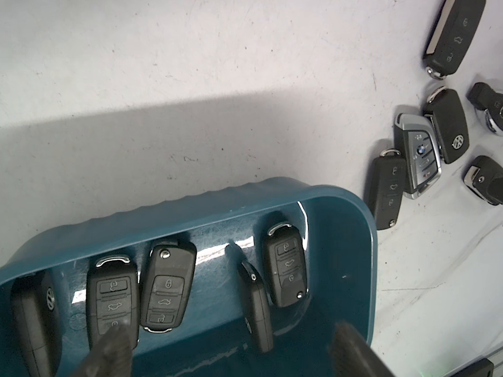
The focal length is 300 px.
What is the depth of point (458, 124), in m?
0.268
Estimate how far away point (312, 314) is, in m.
0.256
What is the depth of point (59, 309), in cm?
19.8
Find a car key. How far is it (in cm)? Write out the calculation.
Position in the image: (464, 6)
Edges: (436, 24), (471, 39)
Apparent size = √((471 − 436)² + (39 − 24)²) = 38 px
True size ≈ 3.2 cm
Depth = focal length × true size / apparent size = 300 × 3.2 / 38 = 25.3 cm
